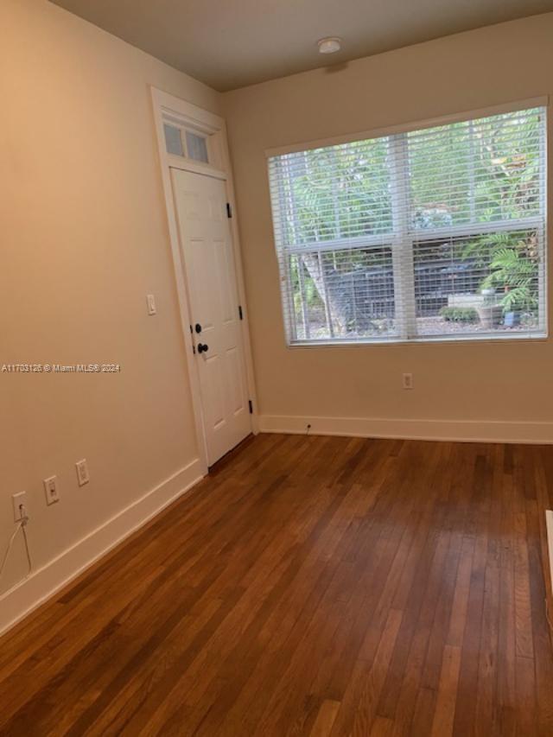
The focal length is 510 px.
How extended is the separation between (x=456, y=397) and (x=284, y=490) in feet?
4.80

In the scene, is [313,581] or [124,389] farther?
[124,389]

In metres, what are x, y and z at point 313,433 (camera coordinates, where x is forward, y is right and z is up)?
(4.16, 0.30, -0.53)

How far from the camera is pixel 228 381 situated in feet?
13.0

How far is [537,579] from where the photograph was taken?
7.01 ft

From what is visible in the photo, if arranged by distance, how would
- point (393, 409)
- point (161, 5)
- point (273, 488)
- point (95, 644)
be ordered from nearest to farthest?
point (95, 644)
point (161, 5)
point (273, 488)
point (393, 409)

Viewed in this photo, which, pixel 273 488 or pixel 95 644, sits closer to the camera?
pixel 95 644

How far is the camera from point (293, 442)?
4.02 meters

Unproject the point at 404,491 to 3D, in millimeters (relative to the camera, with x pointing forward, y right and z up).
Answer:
(3037, 762, -729)

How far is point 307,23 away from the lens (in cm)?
288

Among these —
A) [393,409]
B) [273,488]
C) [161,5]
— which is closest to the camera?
[161,5]

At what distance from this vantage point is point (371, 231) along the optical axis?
3723 millimetres

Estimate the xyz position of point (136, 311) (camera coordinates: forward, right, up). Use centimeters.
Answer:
(295, -81, 33)

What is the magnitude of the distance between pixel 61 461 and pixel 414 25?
3160mm

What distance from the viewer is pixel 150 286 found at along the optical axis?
10.1 feet

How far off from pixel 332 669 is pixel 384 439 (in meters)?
2.30

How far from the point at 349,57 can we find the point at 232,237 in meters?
1.47

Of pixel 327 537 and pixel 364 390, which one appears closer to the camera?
pixel 327 537

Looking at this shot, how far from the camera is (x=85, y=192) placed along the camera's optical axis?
8.56 feet

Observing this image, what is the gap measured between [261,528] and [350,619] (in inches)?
33.3

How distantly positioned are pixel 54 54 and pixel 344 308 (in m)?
2.40

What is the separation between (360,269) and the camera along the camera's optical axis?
381 cm

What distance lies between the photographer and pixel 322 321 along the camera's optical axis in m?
4.01
